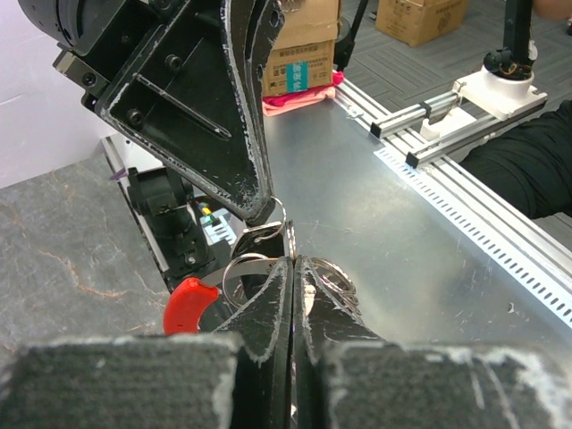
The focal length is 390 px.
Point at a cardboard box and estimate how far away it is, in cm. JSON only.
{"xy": [414, 20], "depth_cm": 273.1}
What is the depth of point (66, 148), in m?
0.777
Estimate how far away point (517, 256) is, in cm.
63.3
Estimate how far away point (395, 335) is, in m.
0.541
